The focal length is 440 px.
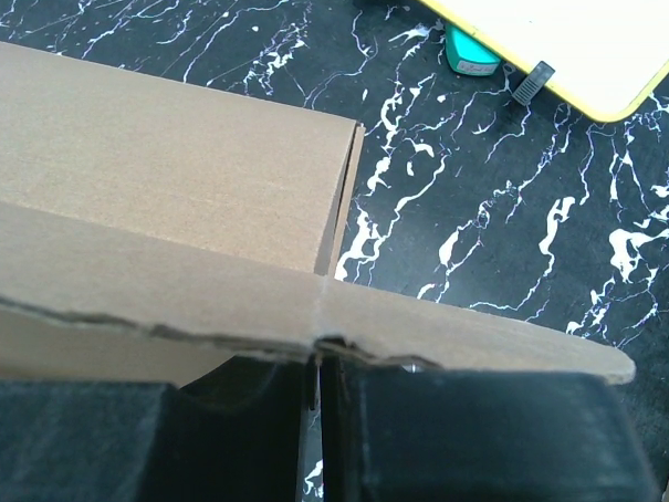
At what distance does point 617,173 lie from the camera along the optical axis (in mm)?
326

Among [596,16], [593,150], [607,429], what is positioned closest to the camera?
[607,429]

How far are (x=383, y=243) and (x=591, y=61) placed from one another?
0.647 feet

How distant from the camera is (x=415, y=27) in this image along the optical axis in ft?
1.167

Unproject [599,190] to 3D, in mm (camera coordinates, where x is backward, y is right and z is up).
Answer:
(-320, 198, 45)

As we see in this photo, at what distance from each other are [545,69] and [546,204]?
0.094 meters

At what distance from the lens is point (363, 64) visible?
1.116 feet

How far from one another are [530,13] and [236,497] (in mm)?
361

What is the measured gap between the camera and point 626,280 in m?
0.299

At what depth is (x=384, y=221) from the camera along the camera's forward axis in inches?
11.81

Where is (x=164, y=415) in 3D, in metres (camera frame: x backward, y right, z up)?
(-0.035, -0.014, -0.013)

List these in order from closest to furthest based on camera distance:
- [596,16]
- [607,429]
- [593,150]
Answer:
[607,429]
[596,16]
[593,150]

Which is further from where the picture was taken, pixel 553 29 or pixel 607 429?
pixel 553 29

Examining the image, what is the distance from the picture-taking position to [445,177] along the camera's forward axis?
12.37 inches

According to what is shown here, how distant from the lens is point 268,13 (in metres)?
0.349

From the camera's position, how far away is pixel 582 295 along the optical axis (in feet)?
0.961

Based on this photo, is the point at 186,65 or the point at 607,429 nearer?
the point at 607,429

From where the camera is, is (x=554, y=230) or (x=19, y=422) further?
(x=554, y=230)

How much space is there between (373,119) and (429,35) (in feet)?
0.314

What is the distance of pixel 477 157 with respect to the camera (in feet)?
1.054

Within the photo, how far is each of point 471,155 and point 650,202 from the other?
0.140 metres

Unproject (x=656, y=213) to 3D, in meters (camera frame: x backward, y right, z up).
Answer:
(-0.317, 0.239, 0.027)

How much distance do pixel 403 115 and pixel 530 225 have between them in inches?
4.83
